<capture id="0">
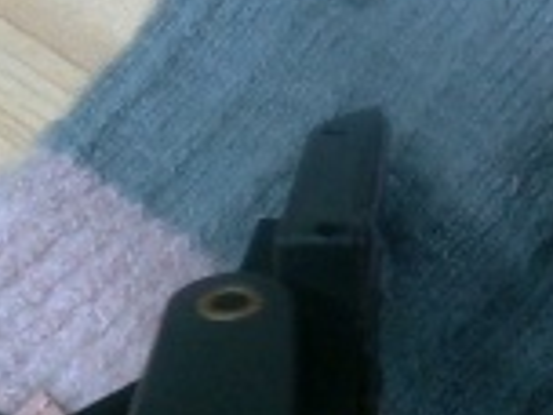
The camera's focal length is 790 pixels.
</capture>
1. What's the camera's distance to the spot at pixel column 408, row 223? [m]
Maybe 0.096 m.
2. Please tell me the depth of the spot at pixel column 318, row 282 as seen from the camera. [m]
Depth: 0.070 m.
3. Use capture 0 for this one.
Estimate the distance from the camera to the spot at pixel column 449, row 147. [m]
0.097 m from the camera.
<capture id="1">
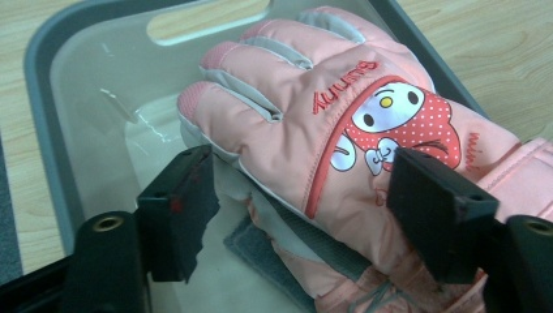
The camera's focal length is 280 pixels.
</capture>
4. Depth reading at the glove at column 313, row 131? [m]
That's 0.104 m.
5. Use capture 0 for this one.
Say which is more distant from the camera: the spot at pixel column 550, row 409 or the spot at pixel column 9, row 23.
The spot at pixel column 9, row 23 is further away.
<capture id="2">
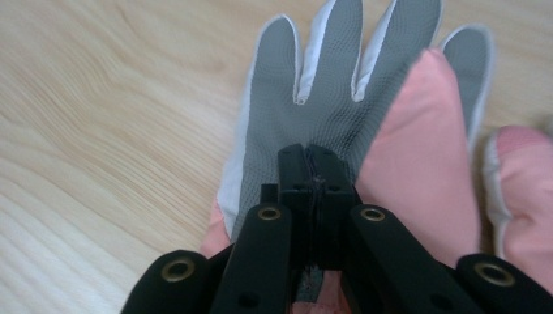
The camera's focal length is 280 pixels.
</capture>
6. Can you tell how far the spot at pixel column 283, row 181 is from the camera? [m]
Maybe 0.086 m.
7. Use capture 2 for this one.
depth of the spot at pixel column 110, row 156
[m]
0.148 m.
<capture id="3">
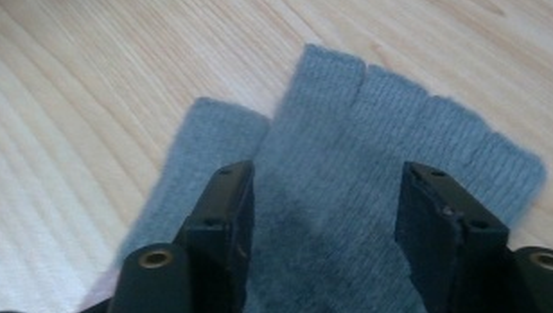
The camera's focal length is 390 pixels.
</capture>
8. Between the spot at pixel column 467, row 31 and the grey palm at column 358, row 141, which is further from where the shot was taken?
That would be the spot at pixel column 467, row 31.
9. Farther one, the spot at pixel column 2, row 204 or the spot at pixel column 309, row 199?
The spot at pixel column 2, row 204 is further away.
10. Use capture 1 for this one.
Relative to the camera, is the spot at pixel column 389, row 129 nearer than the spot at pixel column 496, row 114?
yep
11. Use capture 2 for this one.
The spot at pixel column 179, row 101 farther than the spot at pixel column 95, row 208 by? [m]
Roughly 0.024 m farther from the camera.
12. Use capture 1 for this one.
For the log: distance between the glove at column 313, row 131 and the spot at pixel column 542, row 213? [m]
Looks like 0.070 m.
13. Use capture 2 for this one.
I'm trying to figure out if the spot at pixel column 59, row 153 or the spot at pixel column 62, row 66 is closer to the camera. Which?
The spot at pixel column 59, row 153 is the nearer one.
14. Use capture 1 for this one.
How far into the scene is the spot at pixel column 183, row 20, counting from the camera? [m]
Close to 0.182 m.
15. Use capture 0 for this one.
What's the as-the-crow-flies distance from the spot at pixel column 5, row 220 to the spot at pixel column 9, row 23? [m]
Just about 0.034 m.
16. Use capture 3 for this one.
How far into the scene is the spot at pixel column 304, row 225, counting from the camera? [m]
Roughly 0.103 m.
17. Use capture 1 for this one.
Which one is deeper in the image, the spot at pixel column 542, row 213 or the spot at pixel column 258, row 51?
The spot at pixel column 258, row 51 is deeper.
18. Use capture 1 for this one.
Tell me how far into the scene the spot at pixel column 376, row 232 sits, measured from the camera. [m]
It's about 0.087 m away.
